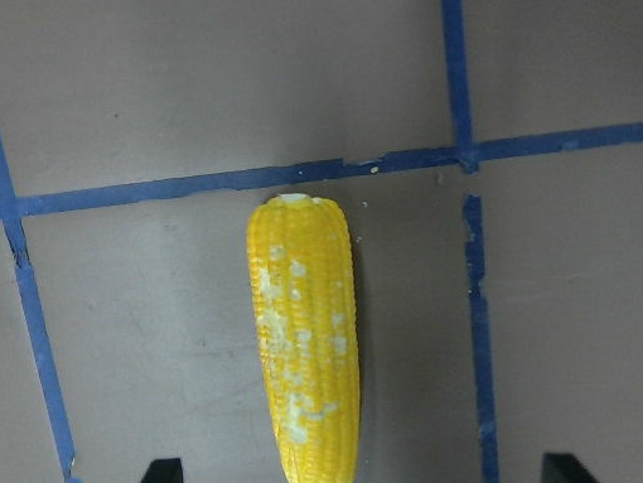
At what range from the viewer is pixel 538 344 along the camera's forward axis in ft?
1.063

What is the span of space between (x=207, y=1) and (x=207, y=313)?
6.23 inches

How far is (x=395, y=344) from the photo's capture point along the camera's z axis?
32.2 centimetres

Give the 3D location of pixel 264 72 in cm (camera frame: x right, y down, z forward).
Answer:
(-2.9, -8.4, 29.3)

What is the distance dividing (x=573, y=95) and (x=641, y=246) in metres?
0.089

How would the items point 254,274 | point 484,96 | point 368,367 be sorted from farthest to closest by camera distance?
point 368,367 → point 484,96 → point 254,274

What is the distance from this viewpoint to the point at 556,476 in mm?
135

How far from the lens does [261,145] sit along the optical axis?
11.79 inches

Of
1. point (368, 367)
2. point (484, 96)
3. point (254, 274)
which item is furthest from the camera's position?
point (368, 367)

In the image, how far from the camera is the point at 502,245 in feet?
1.025

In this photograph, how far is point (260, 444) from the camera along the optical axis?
33.2 cm

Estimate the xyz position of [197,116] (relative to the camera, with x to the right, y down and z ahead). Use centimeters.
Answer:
(-6.3, -6.3, 29.6)

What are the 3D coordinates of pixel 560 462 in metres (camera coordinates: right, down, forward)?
(0.056, 0.052, 0.136)

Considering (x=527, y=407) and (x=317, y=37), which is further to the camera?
(x=527, y=407)

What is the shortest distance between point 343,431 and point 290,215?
0.365ft

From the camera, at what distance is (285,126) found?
0.978ft

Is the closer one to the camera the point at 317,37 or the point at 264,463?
the point at 317,37

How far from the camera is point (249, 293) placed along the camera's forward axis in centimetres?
31.4

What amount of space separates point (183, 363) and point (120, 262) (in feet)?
0.214

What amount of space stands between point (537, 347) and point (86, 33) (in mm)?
287

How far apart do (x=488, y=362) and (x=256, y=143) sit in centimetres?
17.4

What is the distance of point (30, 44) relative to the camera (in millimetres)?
288

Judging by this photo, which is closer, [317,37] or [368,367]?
[317,37]
